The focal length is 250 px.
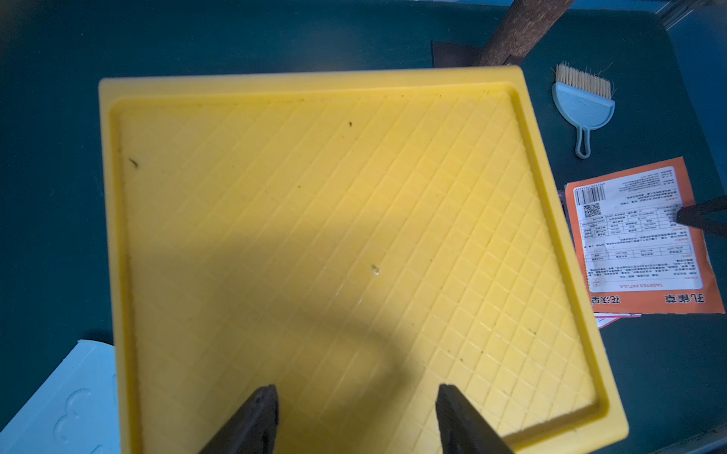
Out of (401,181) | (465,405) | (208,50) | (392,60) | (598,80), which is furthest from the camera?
(598,80)

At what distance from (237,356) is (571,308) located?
0.159 m

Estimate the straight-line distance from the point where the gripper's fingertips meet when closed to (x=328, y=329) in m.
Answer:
0.021

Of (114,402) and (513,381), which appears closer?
(513,381)

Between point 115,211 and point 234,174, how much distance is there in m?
0.046

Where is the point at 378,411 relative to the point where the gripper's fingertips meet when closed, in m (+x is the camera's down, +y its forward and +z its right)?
(0.014, 0.004, 0.007)

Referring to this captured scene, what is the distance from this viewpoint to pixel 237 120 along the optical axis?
0.388ft

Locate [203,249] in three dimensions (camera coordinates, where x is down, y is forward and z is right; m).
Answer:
(0.006, 0.106, -0.065)

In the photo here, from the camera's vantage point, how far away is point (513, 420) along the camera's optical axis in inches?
4.46

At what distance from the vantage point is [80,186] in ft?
0.950

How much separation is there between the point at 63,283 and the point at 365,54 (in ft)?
1.506

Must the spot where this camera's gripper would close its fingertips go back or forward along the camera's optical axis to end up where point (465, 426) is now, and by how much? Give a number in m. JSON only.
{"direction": "back", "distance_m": 0.027}

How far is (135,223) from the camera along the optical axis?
104 millimetres

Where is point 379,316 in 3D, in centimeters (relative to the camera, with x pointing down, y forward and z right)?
(3.2, 10.6, 0.9)

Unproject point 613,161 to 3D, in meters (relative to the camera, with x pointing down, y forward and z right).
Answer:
(-0.118, 0.432, 0.434)

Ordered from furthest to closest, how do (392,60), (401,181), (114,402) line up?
(392,60), (114,402), (401,181)

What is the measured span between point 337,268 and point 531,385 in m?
0.104

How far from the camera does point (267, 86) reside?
118 mm

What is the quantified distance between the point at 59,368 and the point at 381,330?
0.353 m

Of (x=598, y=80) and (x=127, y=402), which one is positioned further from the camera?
(x=598, y=80)

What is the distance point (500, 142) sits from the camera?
0.457ft

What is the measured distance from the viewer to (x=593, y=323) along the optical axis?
4.96 inches

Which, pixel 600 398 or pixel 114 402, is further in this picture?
pixel 114 402

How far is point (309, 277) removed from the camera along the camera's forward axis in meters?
0.105

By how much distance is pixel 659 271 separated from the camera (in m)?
0.305

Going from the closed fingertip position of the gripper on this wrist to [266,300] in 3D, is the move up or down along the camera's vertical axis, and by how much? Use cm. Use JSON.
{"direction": "up", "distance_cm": 2.6}

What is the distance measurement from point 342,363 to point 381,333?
19mm
